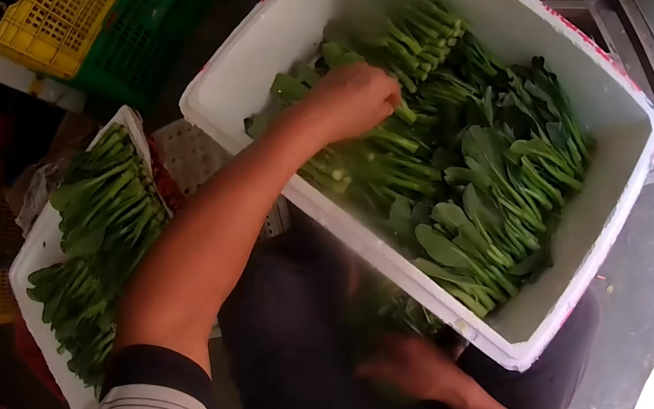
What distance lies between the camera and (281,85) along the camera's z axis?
571 millimetres

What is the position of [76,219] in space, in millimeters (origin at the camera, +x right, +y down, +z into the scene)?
(-429, 16, 493)

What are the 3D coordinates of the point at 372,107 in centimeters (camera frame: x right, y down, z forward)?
(4.8, -10.5, 36.9)

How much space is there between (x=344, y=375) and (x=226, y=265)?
22.3 cm

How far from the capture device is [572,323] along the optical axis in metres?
0.384

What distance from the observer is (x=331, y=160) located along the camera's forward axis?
1.790 feet

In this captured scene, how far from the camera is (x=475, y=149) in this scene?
1.474 ft

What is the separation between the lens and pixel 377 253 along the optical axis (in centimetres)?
38.1

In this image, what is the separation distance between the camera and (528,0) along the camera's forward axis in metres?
0.373

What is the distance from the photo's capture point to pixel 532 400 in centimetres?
36.8

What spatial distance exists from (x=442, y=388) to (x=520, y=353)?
0.348 feet

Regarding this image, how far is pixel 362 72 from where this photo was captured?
0.362 m

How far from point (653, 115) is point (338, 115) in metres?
0.452

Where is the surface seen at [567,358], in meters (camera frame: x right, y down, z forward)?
(0.336, 0.212, 0.378)

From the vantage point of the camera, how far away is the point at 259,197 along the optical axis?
314 mm
